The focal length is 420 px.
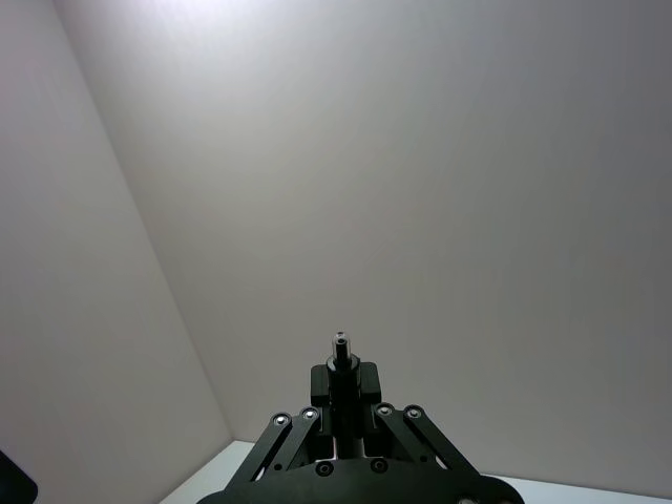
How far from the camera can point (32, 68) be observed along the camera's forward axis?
77.3 cm

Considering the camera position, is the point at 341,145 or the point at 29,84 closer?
the point at 341,145

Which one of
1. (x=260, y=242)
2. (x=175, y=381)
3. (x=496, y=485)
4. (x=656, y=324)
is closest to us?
(x=496, y=485)

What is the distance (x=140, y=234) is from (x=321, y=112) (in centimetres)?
54.0

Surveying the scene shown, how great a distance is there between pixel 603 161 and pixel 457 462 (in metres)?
0.409

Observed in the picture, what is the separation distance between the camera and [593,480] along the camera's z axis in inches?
20.66

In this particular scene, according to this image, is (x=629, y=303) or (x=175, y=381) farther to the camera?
(x=175, y=381)

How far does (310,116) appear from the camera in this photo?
0.598 metres

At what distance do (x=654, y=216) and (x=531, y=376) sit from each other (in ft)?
0.790

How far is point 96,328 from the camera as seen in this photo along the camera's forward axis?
81.1 cm

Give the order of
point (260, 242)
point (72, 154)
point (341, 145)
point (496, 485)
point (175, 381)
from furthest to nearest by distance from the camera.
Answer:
1. point (175, 381)
2. point (72, 154)
3. point (260, 242)
4. point (341, 145)
5. point (496, 485)

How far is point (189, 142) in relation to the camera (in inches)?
30.02

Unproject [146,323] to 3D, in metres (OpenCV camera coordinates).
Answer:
(-0.405, 0.155, 0.890)

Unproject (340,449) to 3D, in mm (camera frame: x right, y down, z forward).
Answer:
(3, 73, 153)

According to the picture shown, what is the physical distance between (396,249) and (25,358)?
2.183 feet

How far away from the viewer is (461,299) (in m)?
0.555

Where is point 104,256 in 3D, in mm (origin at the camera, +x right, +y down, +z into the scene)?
(-468, 9, 839)

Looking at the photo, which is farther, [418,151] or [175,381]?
[175,381]

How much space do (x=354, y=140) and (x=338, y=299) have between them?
0.258 meters

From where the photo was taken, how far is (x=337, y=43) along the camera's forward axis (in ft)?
1.765

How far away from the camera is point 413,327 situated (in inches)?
24.18

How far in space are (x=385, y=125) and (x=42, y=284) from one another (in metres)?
0.672

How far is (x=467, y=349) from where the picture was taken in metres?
0.573
